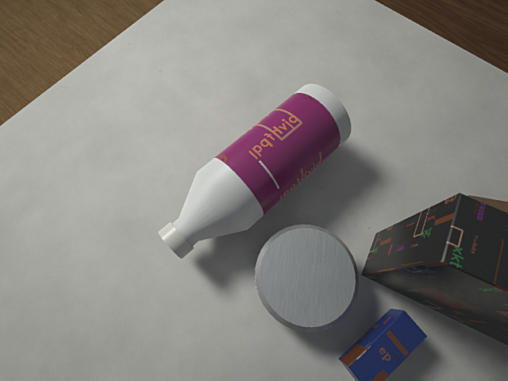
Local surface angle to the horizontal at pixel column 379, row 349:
0 degrees
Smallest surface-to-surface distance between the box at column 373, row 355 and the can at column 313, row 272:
27 mm
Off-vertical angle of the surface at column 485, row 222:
90 degrees
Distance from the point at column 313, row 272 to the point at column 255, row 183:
86 mm
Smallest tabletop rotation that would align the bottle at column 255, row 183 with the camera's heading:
48 degrees
